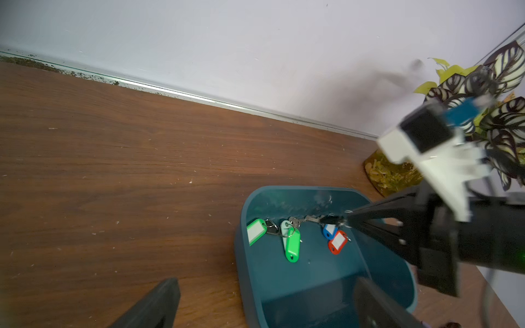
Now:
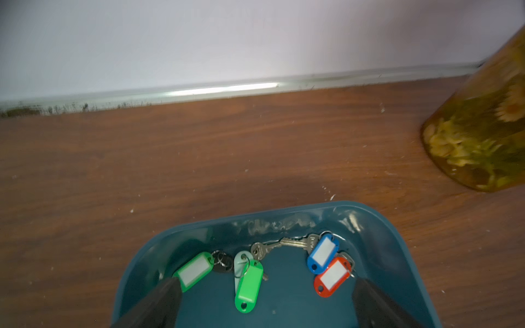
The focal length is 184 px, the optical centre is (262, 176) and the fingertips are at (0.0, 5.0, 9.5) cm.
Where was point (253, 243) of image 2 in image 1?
[289, 217]
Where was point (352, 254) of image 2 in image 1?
[346, 231]
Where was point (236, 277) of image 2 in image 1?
[285, 237]
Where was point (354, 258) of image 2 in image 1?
[348, 233]
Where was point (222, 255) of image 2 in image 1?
[271, 223]
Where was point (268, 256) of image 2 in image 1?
[299, 227]
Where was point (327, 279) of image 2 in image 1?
[335, 243]
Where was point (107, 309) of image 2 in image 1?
[182, 259]
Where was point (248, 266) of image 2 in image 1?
[291, 230]
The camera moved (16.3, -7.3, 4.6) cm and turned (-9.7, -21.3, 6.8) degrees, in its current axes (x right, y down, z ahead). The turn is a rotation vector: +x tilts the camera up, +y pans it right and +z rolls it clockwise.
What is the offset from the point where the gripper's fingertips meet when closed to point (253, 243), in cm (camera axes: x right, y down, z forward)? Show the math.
Same point in image 1: (289, 217)
Lens distortion: small
With the camera's turn undone = (289, 217) rotated by (9.7, 21.3, -6.8) degrees = (369, 180)
Disparity in x = 369 - 253 = 116 px
Pixels from centre = 369 - 262 = 107 px
Depth = (focal length * move right - pixels from centre * move ahead) / disparity = (184 * 16.3 - 107 * 4.6) / 116 = (2999.2 - 492.2) / 116 = 2507 / 116 = 21.6 cm
Right of the camera ≈ -1.0 cm
Down from the camera ≈ 7.3 cm
From the fingertips = (right, down, depth) - fingertips = (-1.0, 7.3, 21.6) - (0.0, 5.0, 9.5) = (-1.0, 2.3, 12.1) cm
If I closed now, would that point be between the fingertips? no
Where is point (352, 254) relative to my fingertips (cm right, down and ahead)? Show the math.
Same point in image 1: (346, 231)
Lens distortion: small
With the camera's turn undone = (346, 231) rotated by (9.7, 21.3, -6.8) degrees = (452, 192)
Disparity in x = 452 - 352 = 100 px
Pixels from centre = 452 - 262 = 190 px
Depth = (focal length * move right - pixels from centre * move ahead) / disparity = (184 * 16.3 - 190 * 4.6) / 100 = (2999.2 - 874) / 100 = 2125.2 / 100 = 21.3 cm
Right of the camera ≈ 10.4 cm
Down from the camera ≈ 8.4 cm
From the fingertips = (right, down, depth) - fingertips = (10.4, 8.4, 21.3) - (0.0, 5.0, 9.5) = (10.4, 3.4, 11.8) cm
If I closed now, would that point be between the fingertips? no
